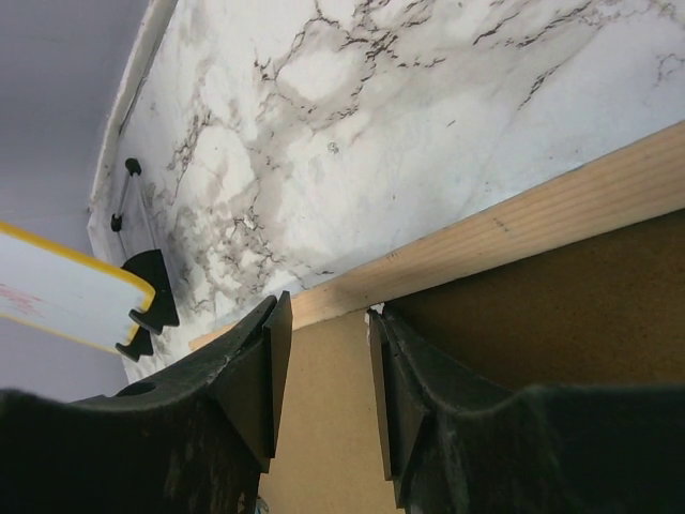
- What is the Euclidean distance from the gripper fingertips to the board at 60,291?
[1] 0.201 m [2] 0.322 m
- 2
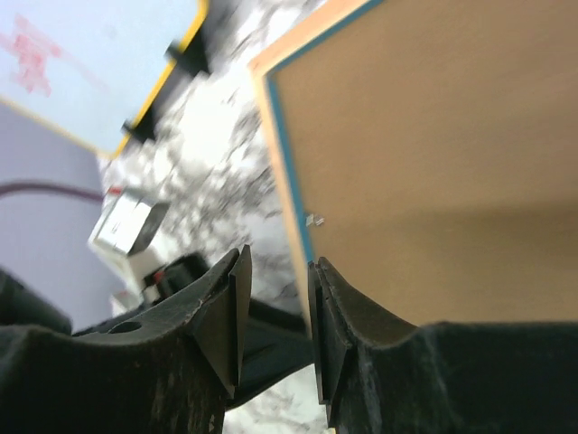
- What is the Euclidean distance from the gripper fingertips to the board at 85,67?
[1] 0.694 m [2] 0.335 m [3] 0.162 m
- 2
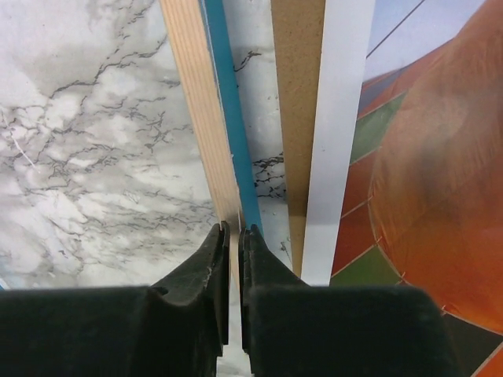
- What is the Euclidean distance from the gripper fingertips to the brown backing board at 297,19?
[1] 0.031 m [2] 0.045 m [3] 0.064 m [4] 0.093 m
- 4
